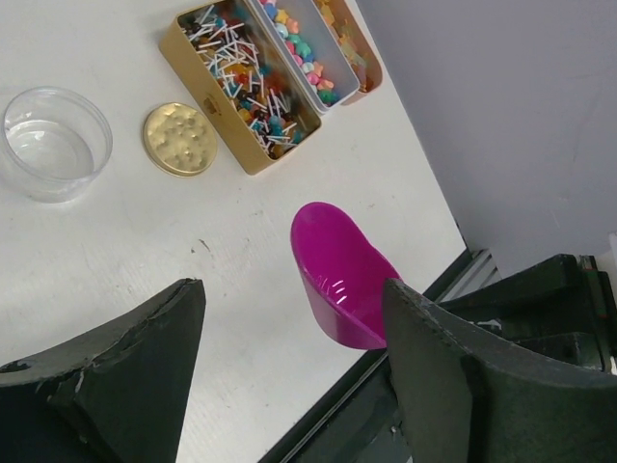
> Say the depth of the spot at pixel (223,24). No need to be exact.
20in
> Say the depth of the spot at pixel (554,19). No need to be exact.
25in
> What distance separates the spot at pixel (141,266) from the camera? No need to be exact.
16in
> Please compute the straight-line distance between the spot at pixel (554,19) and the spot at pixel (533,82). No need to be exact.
4in
